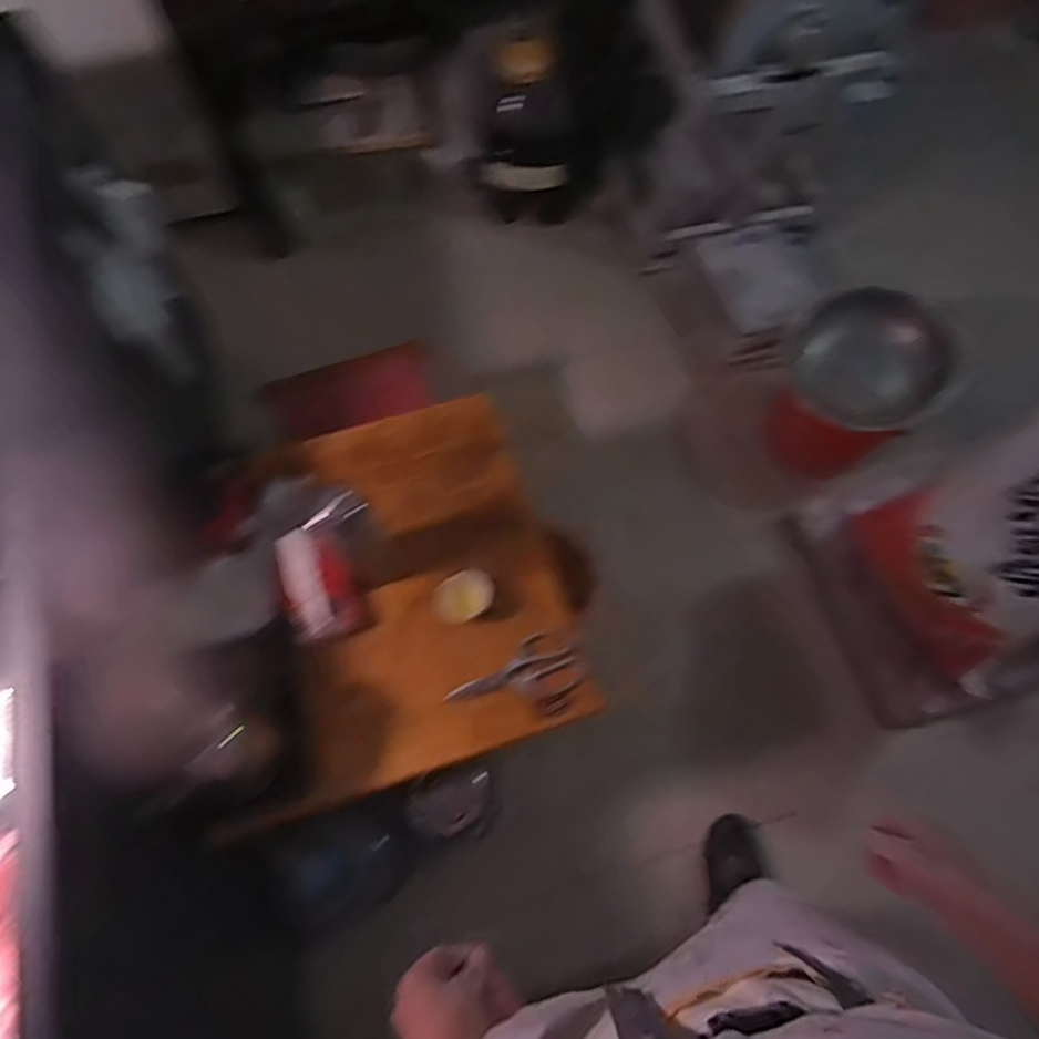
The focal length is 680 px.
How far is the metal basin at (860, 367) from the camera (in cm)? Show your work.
Edges: (784, 358), (958, 358)
Actual size ≈ 41.6 cm
Size in the image = 958 - 784 = 174 px
Distance = focal length × actual size / size in the image = 680 × 41.6 / 174 = 162.6 cm
